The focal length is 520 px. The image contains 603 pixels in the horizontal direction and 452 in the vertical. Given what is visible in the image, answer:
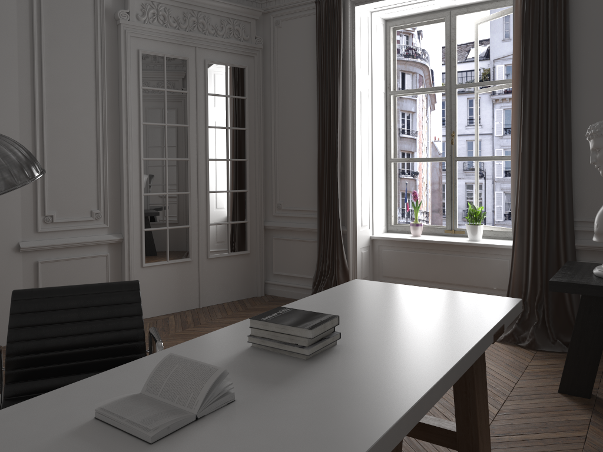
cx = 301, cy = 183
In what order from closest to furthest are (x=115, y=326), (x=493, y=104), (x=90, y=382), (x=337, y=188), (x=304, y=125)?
(x=90, y=382) < (x=115, y=326) < (x=337, y=188) < (x=304, y=125) < (x=493, y=104)

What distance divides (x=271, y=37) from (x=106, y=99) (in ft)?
6.40

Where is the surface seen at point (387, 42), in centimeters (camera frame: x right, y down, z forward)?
(94, -154, 568)

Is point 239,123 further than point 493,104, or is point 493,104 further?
point 493,104

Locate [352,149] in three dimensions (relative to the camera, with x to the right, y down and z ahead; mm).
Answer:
(508, -345, 5187)

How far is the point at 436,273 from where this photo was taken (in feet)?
16.8

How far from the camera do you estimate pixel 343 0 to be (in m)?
5.21

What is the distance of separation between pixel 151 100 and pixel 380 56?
2.45 m

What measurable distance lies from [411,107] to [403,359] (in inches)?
278

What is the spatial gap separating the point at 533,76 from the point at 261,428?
3.76 metres

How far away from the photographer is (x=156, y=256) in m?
4.97

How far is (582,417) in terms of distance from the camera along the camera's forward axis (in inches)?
113

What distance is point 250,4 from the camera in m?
5.69

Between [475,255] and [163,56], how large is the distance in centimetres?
352

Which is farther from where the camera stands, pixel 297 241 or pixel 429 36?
pixel 429 36

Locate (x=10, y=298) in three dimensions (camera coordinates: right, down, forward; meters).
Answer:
(-2.34, 0.93, 4.19)

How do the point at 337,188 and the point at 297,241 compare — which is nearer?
the point at 337,188

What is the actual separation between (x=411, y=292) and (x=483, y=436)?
0.70 meters

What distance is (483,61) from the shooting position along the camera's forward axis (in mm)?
7899

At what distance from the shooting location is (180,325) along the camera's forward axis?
184 inches

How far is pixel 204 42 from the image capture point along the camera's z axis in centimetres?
526

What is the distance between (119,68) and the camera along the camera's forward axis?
15.5ft

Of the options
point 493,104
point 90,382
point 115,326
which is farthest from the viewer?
point 493,104
